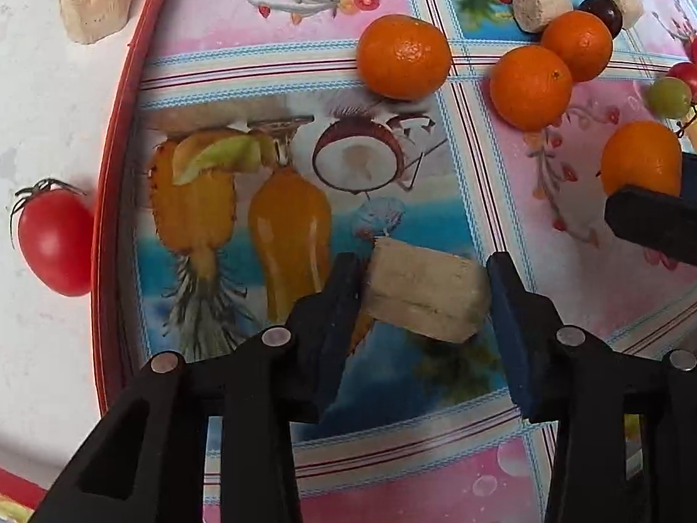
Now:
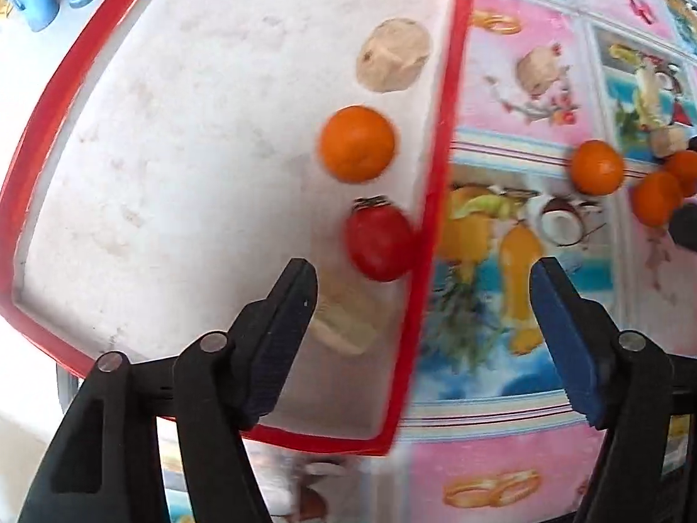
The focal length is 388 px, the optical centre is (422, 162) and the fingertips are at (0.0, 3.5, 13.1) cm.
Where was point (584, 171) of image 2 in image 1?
[370, 64]
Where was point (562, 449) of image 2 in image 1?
[432, 499]
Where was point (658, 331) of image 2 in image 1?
[575, 294]
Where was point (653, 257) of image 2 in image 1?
[545, 179]
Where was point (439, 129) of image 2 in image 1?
[129, 65]
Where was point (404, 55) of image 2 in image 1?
out of view
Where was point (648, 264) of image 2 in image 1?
[537, 193]
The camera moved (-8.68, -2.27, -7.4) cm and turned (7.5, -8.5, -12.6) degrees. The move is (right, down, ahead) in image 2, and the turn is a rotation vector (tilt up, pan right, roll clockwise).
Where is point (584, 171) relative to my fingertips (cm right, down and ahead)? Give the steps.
Same point in image 1: (370, 64)
Lens distortion: too large to triangulate
Depth: about 21.2 cm
Right of the camera: about 9.4 cm
Down from the camera: about 0.5 cm
Offset = (right, down, depth) - fingertips = (9.4, 0.5, 21.2) - (0.0, 3.5, 13.1) = (9.4, -3.0, 8.1) cm
Is that point where the fingertips would close? no
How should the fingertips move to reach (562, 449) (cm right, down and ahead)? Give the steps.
Same point in image 1: (432, 499)
Lens distortion: too large to triangulate
Depth: about 15.9 cm
Right of the camera: about 7.6 cm
Down from the camera: about 15.7 cm
Offset = (right, down, depth) - fingertips = (7.6, 15.7, 15.9) - (0.0, 3.5, 13.1) = (7.6, 12.2, 2.8) cm
Is that point where the fingertips would close? no
